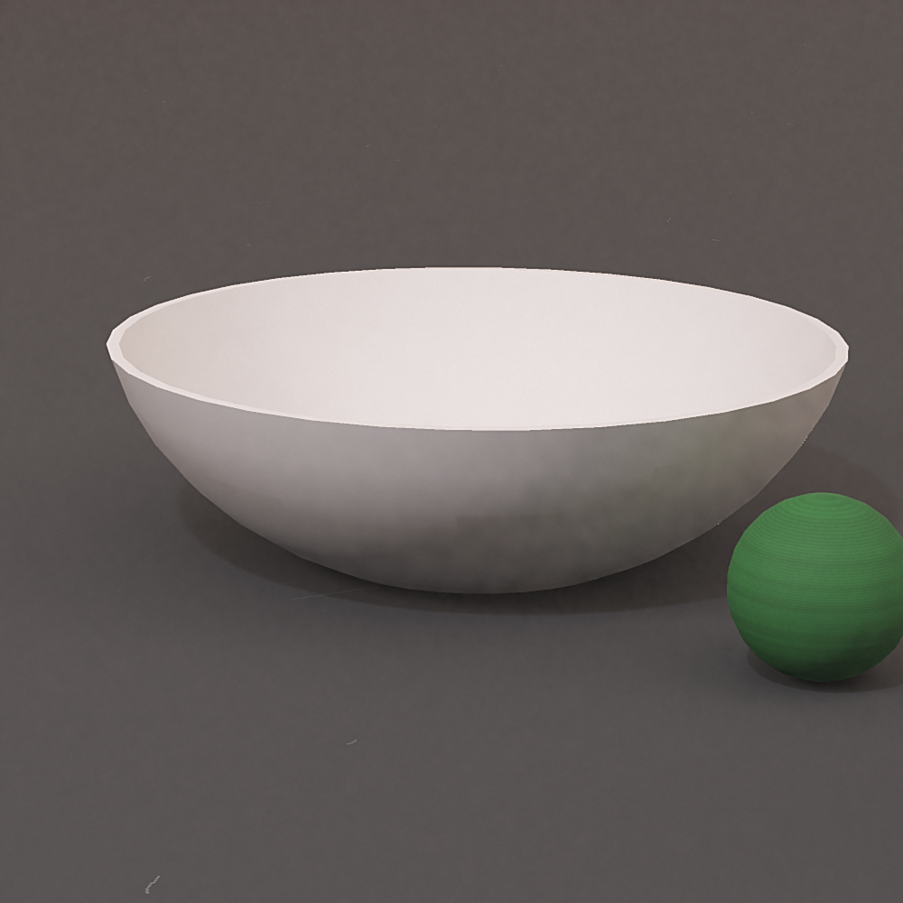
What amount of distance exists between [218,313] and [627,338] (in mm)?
113

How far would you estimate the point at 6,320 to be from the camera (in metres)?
0.935

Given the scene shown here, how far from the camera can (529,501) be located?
0.590 metres

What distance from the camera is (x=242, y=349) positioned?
721mm

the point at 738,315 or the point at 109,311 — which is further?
the point at 109,311

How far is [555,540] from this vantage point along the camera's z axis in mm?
604

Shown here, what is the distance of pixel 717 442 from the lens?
0.599 meters

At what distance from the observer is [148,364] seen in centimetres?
68.1

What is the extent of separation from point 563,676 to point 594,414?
16.0 centimetres

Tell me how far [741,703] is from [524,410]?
0.186 metres

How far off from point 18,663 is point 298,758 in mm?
85

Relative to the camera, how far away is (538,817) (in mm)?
508

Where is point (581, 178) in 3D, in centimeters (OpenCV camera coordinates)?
(6.1, -12.8, 124.7)

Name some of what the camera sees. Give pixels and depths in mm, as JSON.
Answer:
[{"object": "ball", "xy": [818, 587], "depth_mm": 560}]

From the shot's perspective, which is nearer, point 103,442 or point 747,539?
point 747,539

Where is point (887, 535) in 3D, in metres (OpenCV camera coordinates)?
(0.093, 0.018, 0.569)

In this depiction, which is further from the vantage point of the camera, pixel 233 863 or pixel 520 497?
pixel 520 497

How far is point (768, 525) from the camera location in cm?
57.1
